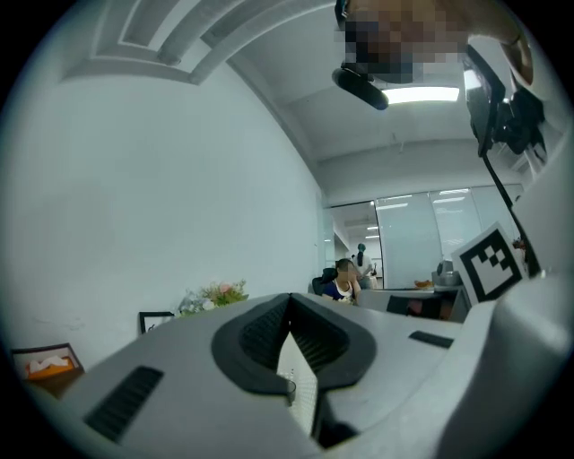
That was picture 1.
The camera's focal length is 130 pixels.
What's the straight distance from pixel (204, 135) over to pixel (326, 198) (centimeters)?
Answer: 224.0
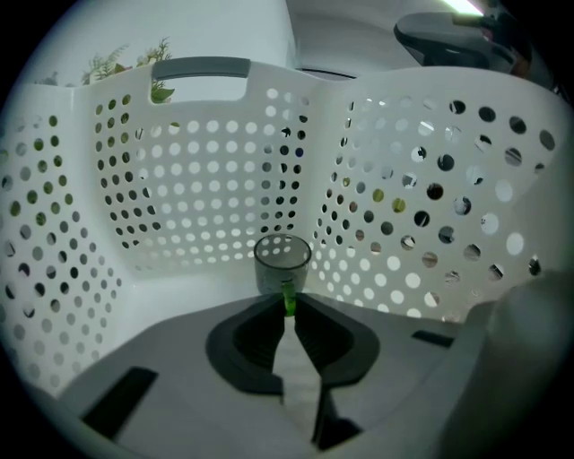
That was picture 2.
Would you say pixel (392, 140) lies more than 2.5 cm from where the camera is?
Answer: yep
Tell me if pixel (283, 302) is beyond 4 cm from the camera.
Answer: yep
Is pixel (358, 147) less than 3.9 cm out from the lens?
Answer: nope
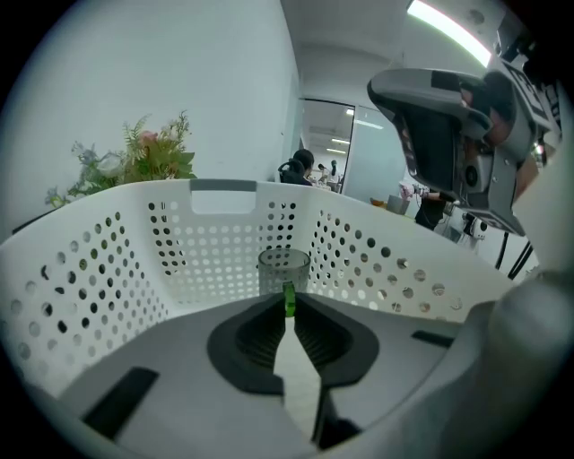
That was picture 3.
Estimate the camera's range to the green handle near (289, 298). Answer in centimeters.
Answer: 9.9
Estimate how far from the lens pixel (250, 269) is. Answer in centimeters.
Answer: 19.0
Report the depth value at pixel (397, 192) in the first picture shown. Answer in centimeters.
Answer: 188.4
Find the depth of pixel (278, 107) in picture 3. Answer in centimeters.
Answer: 91.3
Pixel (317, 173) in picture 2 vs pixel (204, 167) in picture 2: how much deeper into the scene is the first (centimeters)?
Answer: 3.4
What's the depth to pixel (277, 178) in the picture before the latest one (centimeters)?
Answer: 11.7
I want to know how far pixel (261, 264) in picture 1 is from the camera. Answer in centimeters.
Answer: 74.2
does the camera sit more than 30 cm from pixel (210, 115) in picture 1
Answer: yep
